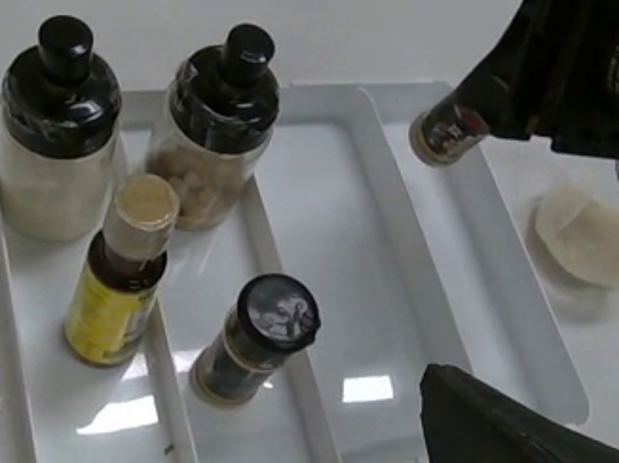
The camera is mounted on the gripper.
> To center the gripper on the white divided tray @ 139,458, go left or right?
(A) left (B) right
(A)
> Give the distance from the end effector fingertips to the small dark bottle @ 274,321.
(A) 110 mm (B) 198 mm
(B)
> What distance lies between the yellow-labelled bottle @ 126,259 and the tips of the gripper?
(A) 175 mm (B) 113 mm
(A)
